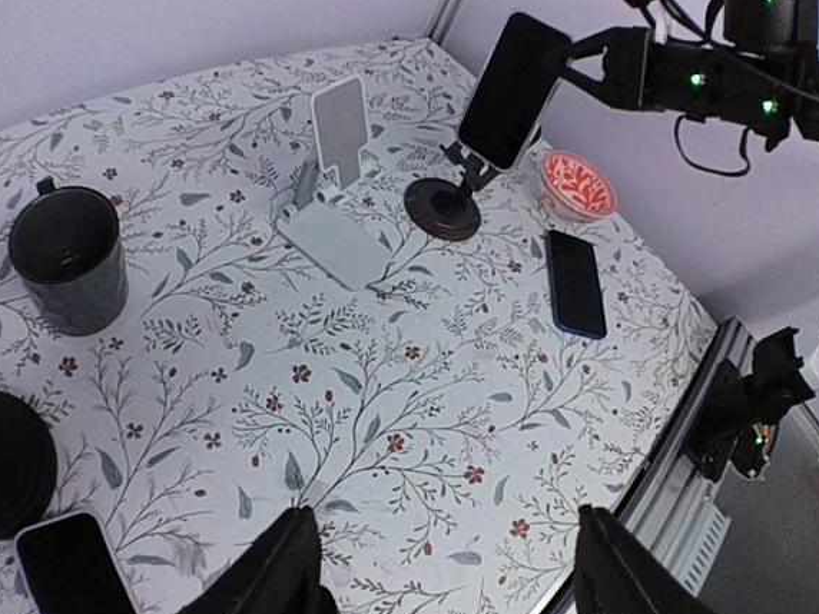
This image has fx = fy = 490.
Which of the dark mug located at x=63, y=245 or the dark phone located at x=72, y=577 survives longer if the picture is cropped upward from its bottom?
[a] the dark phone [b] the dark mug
b
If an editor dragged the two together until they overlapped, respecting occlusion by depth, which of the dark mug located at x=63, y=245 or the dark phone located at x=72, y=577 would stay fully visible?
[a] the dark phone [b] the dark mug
a
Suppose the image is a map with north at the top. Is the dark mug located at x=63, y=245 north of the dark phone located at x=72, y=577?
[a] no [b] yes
b
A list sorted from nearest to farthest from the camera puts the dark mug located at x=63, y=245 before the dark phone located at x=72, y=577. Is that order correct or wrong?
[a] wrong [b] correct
a
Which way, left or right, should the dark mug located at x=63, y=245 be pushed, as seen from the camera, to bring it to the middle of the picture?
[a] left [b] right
b
